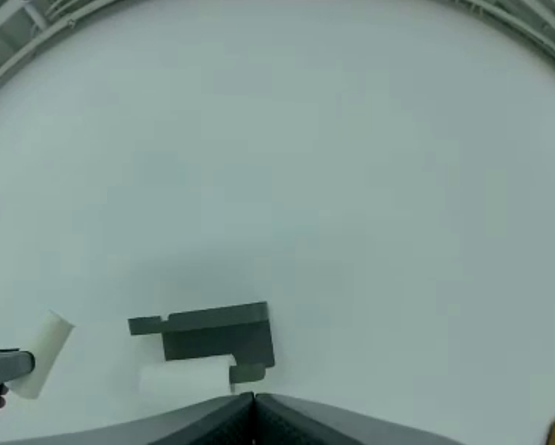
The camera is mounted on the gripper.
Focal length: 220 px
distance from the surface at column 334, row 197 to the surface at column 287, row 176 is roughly 3.3 in
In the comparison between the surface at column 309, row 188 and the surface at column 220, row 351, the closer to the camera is the surface at column 220, row 351.
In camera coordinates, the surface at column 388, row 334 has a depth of 11.8 in.
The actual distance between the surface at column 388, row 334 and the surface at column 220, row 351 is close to 10.3 in.
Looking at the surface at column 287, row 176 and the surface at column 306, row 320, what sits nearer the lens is the surface at column 306, row 320.
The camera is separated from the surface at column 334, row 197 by 14.8 in.
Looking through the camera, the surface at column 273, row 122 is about 16.9 in away.
